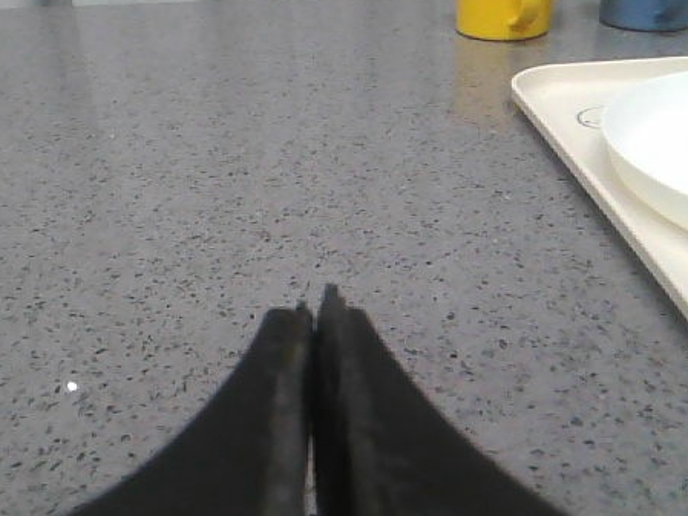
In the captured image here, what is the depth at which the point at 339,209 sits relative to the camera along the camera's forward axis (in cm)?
31.9

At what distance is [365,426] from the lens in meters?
0.084

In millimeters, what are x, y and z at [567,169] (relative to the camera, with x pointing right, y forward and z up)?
(103, 350, 41)

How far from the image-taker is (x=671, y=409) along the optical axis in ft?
0.703

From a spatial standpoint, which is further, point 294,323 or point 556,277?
point 556,277

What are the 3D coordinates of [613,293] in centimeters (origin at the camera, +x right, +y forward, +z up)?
(9.2, 26.2, -1.2)

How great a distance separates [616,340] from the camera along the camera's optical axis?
0.788ft

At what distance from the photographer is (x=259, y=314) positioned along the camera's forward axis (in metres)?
0.255

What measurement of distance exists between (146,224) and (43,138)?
0.128 meters

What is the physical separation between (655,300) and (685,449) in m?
0.068

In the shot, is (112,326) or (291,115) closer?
(112,326)

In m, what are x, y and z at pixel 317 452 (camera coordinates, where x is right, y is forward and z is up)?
(-0.004, 0.109, -0.027)

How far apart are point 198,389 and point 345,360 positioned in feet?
0.437

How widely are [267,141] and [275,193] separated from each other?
62mm

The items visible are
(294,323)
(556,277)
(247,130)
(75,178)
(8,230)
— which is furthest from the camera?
(247,130)

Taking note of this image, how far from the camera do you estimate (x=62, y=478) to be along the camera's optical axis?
197 mm

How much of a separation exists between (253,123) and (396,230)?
0.473 ft

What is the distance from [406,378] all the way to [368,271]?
17.9 centimetres

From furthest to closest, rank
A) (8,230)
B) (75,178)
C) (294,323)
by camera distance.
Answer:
(75,178) → (8,230) → (294,323)

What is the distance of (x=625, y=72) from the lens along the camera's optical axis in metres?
0.442

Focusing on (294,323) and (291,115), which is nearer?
(294,323)

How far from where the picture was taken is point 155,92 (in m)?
0.459

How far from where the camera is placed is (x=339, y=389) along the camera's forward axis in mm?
96
